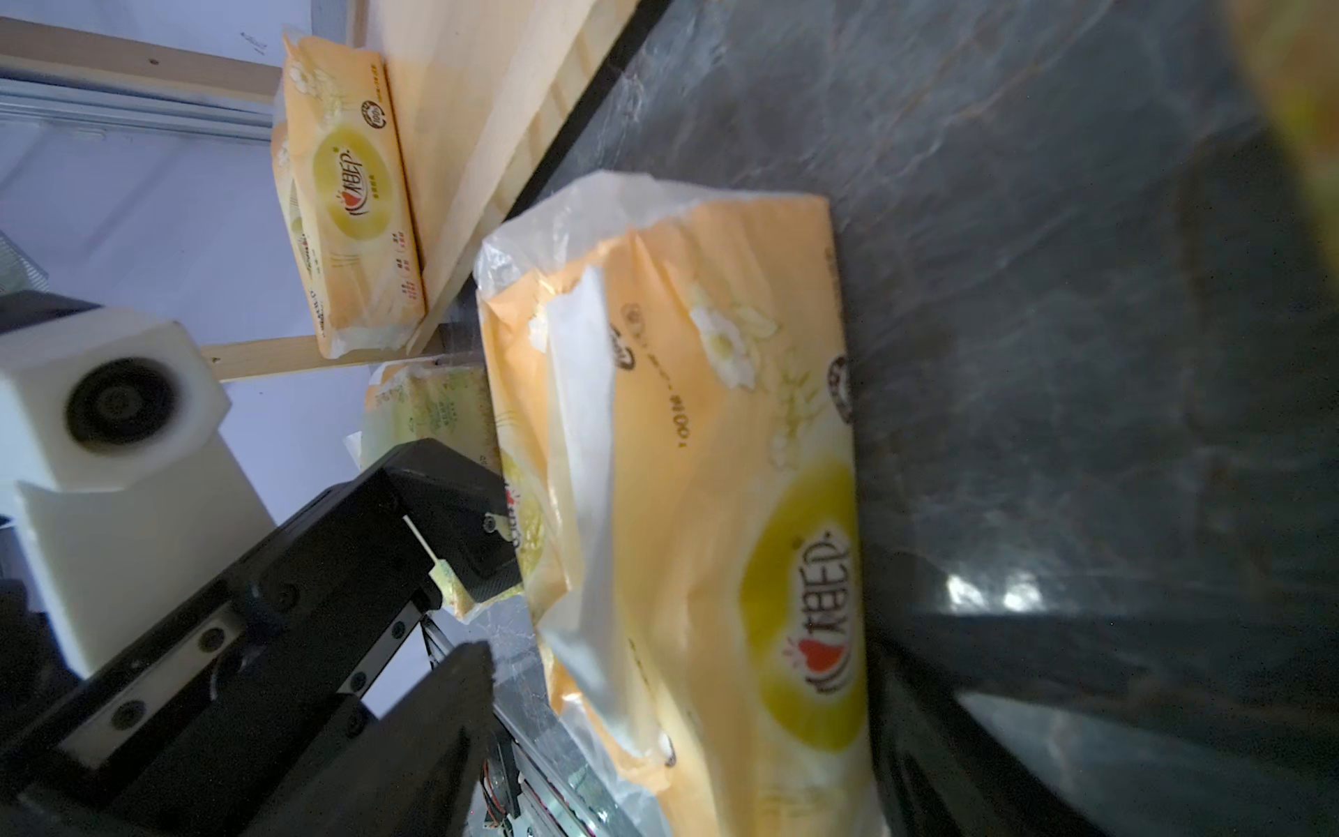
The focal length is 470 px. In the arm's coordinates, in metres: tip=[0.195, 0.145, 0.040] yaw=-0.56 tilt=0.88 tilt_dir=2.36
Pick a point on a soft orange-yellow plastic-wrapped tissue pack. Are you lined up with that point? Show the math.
Soft orange-yellow plastic-wrapped tissue pack: at (337, 146)
Spot straight below the gripper: (778, 602)
Gap right in the image ≈ -0.233 m
Gap up in the image ≈ 0.122 m
Image right, in the arm's axes = (cos(yaw), sin(yaw)) = (cos(-0.56), sin(-0.56)) = (0.847, -0.531)
Image up, in the arm's axes = (-sin(yaw), cos(yaw)) = (0.531, 0.847)
Move = gap right × image right + gap up × image up = -0.233 × (0.847, -0.531) + 0.122 × (0.531, 0.847) = (-0.133, 0.227) m
New position = tip + move = (0.195, 0.145) + (-0.133, 0.227) = (0.062, 0.372) m
Length of the move = √((-0.133)² + 0.227²) = 0.263 m
Lined up (within 0.02 m)? 0.263 ≥ 0.02, so no
